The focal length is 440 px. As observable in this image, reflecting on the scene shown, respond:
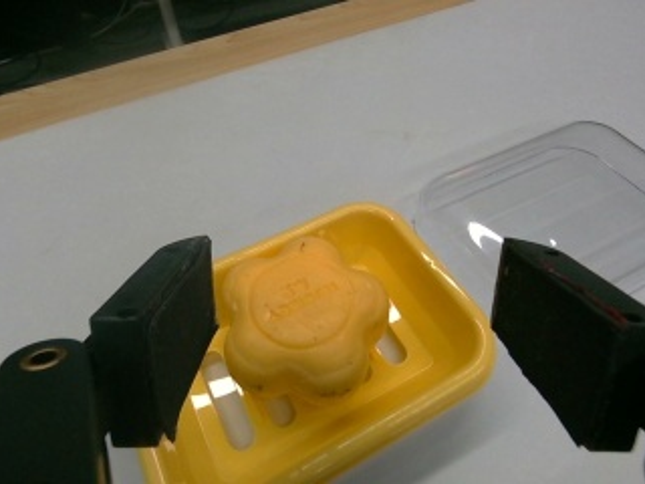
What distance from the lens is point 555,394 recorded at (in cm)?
8.0

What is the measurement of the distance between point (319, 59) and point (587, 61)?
20.4cm

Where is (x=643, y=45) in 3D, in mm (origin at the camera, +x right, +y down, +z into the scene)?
(254, -156, 349)

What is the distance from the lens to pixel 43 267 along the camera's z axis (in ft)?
0.718

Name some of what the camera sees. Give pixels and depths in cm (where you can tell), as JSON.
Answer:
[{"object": "yellow soap dish", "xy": [450, 333], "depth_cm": 17.5}, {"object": "clear lid", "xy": [579, 202]}]

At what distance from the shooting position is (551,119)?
292 mm

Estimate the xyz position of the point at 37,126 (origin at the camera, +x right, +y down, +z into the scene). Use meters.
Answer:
(-0.193, -0.079, 0.288)

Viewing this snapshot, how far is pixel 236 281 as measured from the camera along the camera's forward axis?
0.165 metres

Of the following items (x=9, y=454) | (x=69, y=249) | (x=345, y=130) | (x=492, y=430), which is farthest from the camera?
(x=345, y=130)

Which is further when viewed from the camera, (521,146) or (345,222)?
(521,146)

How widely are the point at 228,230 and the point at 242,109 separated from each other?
106 millimetres

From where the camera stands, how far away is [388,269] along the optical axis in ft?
0.656

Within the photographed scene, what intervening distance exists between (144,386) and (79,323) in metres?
0.160

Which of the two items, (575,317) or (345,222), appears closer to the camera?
(575,317)

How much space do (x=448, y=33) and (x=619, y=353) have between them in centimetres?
35.2

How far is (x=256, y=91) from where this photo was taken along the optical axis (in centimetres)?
31.0

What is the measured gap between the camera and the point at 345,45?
349 mm

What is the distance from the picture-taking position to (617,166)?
10.41 inches
